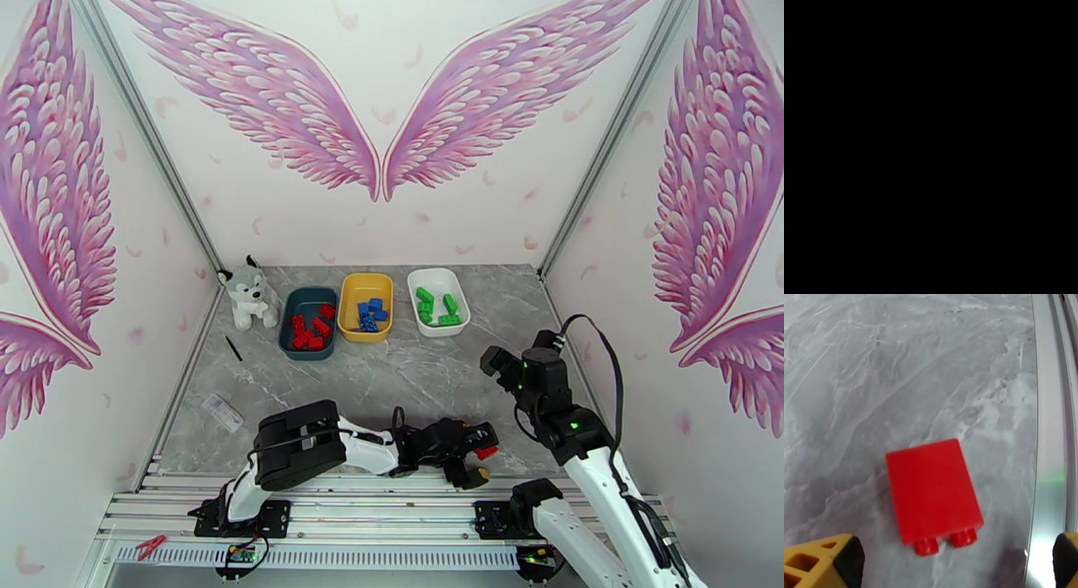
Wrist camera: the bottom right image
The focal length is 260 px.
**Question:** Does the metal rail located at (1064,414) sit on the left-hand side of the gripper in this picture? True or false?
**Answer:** False

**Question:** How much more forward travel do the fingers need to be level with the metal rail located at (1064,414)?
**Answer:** Approx. 0.097 metres

